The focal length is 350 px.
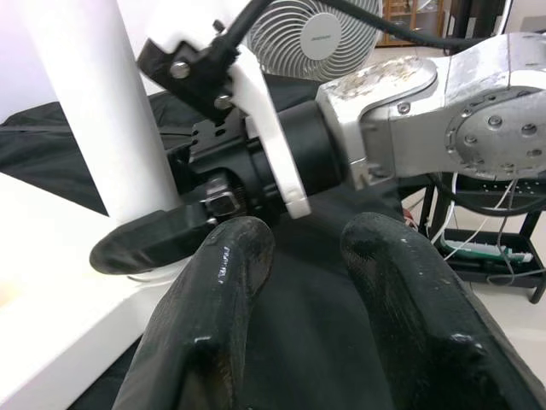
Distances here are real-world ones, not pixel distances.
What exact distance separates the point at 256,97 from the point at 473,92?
9.1 centimetres

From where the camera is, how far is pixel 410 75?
0.529 feet

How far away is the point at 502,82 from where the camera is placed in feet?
0.462

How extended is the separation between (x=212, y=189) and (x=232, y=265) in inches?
3.59

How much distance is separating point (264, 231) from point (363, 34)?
615 mm

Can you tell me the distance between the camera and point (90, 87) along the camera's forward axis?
0.497ft

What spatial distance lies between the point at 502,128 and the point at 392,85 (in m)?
0.050

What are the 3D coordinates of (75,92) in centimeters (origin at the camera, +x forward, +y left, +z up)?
(15.3, 8.9, 5.1)

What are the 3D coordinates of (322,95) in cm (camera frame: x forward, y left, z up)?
(17.3, -2.2, 5.6)

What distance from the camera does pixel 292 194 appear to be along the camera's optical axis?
6.46 inches

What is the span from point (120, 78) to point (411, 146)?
0.137 metres

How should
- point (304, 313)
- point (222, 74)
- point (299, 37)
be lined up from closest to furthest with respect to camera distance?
point (222, 74) < point (304, 313) < point (299, 37)

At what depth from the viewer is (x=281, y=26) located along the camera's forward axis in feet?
1.896

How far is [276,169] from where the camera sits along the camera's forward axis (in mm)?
159

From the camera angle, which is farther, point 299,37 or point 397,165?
point 299,37

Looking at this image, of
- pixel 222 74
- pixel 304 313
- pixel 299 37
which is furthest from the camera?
pixel 299 37

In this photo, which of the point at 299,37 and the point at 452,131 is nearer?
the point at 452,131

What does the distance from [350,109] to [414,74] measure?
3.5 centimetres

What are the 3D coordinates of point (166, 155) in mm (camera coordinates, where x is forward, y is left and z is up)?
(191, 61, 28)

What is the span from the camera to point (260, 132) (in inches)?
6.05

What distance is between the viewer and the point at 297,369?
19.5 centimetres

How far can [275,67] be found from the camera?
60.9cm

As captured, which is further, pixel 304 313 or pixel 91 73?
pixel 304 313
